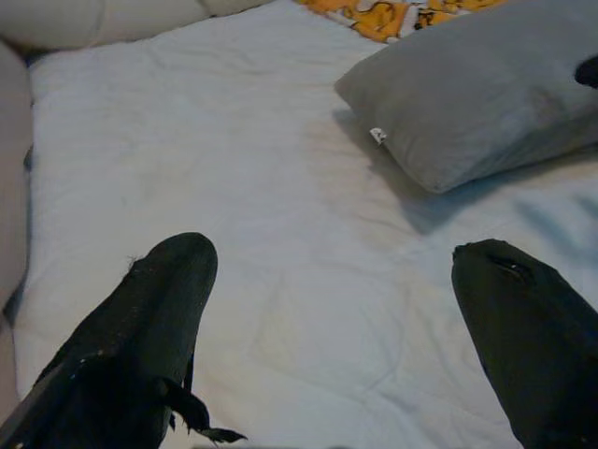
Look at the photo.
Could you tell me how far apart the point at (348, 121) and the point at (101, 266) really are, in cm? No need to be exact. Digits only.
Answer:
36
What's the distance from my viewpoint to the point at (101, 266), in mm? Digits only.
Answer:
362
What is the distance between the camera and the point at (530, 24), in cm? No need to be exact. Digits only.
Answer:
38
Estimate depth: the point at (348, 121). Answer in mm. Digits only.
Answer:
539
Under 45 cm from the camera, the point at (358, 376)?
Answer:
yep
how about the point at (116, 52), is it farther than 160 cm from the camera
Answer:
nope
